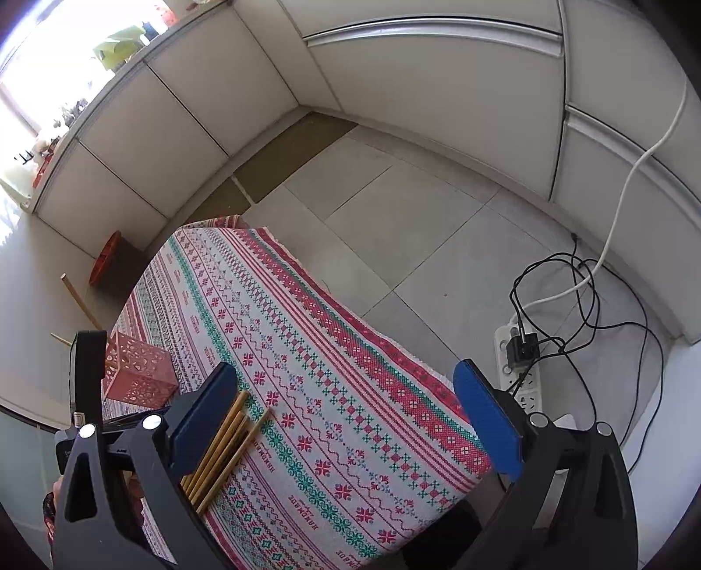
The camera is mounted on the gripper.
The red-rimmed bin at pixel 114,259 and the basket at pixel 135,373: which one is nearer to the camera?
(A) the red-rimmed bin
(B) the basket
(B)
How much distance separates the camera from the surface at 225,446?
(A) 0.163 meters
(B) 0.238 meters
(B)
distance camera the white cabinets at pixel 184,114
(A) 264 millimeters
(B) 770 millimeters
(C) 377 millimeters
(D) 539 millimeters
(B)
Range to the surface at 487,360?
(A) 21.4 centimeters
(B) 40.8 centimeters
(B)
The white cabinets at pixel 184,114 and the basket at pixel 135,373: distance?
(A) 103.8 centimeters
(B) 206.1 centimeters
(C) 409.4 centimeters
(A)
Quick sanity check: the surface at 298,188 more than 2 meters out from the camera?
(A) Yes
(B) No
(B)
